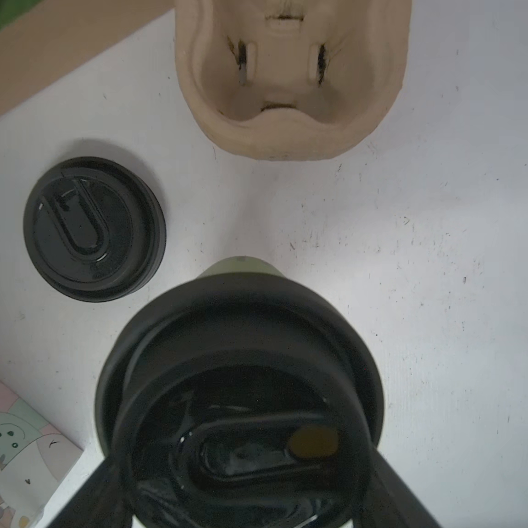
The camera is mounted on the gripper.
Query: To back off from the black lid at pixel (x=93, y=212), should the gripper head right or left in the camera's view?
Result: right
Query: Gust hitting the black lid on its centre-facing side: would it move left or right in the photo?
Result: left
